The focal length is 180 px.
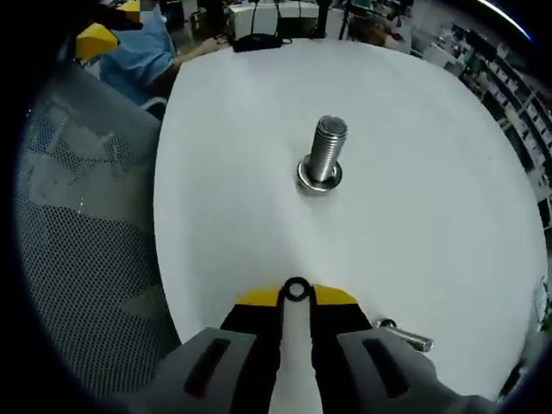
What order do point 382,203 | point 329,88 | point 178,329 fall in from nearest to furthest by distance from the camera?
point 178,329
point 382,203
point 329,88

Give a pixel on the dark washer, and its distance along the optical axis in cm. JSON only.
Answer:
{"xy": [297, 290], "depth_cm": 12.3}

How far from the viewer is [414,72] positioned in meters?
0.313

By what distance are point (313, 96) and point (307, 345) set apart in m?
0.274

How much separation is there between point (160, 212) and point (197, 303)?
92 mm

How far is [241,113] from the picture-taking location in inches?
7.66

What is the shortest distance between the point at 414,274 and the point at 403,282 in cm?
1.5

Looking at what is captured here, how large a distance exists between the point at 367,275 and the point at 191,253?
0.478 ft

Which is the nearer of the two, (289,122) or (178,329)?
(178,329)

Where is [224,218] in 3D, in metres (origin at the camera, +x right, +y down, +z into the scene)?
(-0.054, 0.011, 0.145)

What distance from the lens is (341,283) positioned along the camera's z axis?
12.7cm

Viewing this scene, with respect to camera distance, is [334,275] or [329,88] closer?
[334,275]

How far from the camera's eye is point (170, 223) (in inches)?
5.55

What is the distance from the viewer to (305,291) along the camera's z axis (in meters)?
0.121

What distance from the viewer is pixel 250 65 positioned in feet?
0.831

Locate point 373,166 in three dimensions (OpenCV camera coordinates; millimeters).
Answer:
(85, -41, 170)

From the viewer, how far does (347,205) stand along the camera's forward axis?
0.499ft

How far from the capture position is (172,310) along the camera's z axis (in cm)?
11.1
